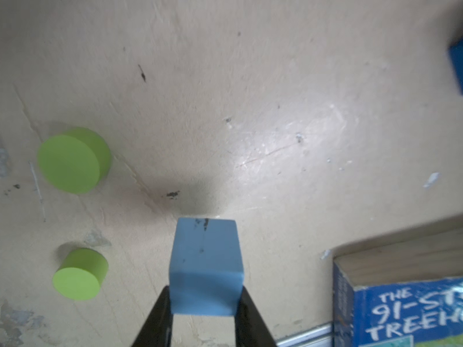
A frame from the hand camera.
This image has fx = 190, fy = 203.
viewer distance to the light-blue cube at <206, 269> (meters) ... 0.08
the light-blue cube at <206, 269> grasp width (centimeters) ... 3
